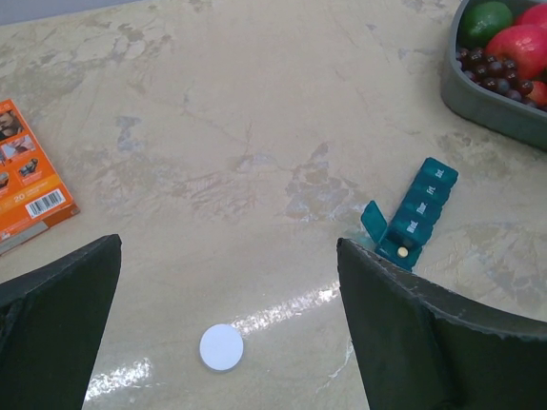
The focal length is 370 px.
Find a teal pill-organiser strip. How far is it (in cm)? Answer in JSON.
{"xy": [418, 212], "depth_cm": 39.5}
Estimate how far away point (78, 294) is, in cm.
11.0
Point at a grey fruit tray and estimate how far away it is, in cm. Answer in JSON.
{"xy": [493, 110], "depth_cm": 46.0}
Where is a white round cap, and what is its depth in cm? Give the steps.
Location: (221, 345)
Opposite edges: (199, 347), (243, 347)
Size in pixels = 243 - 199 = 44 px
Actual size: about 3.9 cm
Depth = focal length * actual size / size in pixels = 370 * 3.9 / 44 = 32.8 cm
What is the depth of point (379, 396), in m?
0.101
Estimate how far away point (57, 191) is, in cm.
37.8
